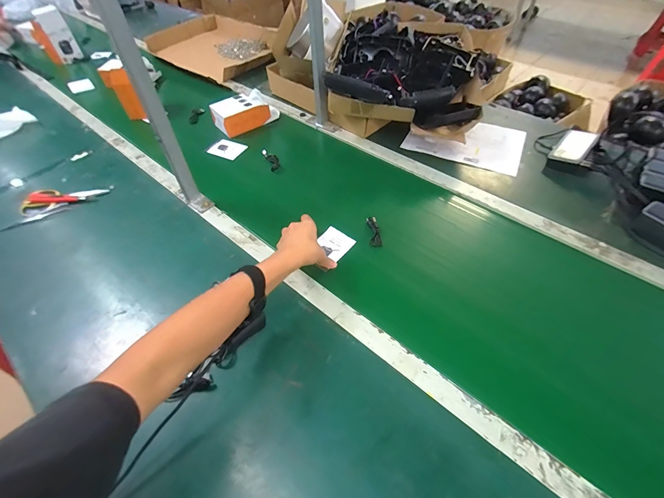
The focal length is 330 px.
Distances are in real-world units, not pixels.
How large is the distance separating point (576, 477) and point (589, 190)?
60.7 cm

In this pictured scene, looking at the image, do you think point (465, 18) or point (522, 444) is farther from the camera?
point (465, 18)

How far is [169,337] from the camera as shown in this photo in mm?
358

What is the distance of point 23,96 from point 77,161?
22.13 inches

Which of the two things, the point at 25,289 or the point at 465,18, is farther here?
the point at 465,18

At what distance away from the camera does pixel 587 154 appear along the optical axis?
77.1 centimetres

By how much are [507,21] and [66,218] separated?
8.198ft

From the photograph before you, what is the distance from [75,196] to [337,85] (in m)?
0.653

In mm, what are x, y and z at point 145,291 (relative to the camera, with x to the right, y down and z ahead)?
(-335, 76, 590)

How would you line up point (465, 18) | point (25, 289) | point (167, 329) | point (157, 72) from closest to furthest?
point (167, 329)
point (25, 289)
point (157, 72)
point (465, 18)

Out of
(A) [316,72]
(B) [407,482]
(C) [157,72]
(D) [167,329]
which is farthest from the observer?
(C) [157,72]

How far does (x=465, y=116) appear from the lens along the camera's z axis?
77.5cm

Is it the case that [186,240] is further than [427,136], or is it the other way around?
[427,136]

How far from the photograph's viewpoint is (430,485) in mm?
415

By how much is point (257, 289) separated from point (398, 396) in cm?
25.7

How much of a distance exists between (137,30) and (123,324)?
1766 millimetres

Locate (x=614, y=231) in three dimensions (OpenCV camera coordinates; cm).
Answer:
(59.0, -3.6, 68.5)

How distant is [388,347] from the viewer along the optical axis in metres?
0.524

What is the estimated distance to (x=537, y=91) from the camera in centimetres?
179.1

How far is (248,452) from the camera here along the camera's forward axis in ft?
1.427

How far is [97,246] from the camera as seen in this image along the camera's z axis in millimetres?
659

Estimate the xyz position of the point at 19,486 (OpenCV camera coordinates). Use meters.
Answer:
(-0.199, 0.151, 0.209)

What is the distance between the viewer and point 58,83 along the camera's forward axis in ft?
3.846
